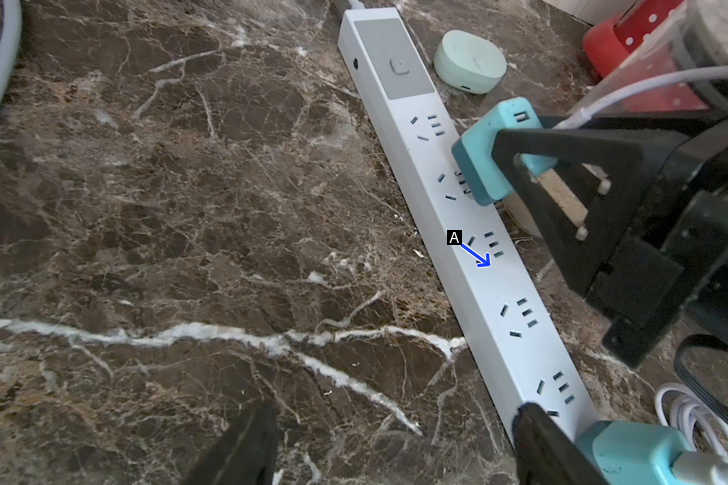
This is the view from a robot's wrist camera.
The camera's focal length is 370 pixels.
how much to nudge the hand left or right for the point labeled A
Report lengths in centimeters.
About 5.8 centimeters to the right, I think.
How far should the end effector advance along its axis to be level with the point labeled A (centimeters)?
About 12.2 centimeters along the axis.
